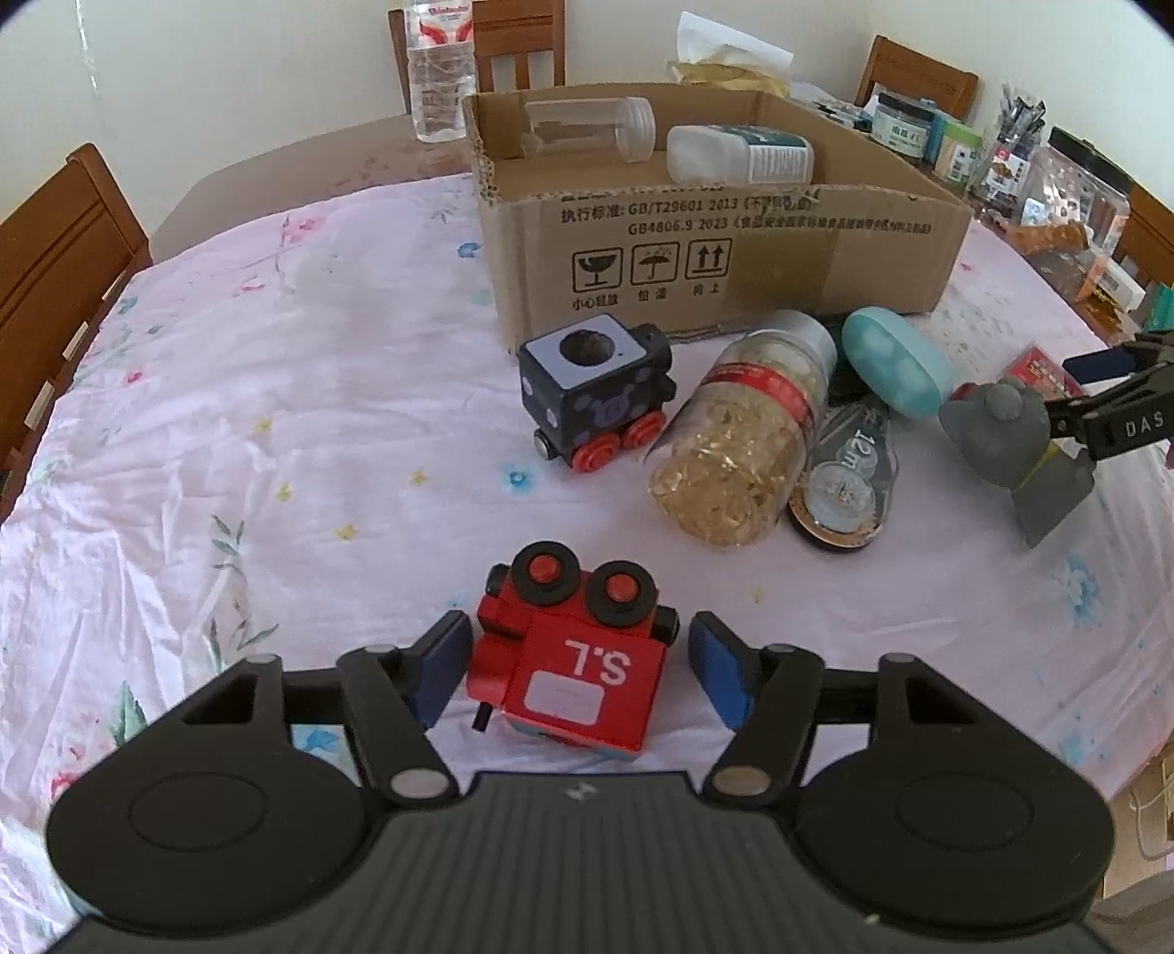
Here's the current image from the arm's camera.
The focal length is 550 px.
If the grey toy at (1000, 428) were pushed a little toward the right edge of the frame, would it get farther from the centre?
(A) yes
(B) no
(A)
Imagine looking back at the camera from the far side of the scene. Would the grey toy be on your left or right compared to the white bottle at (703, 153)?
(A) left
(B) right
(A)
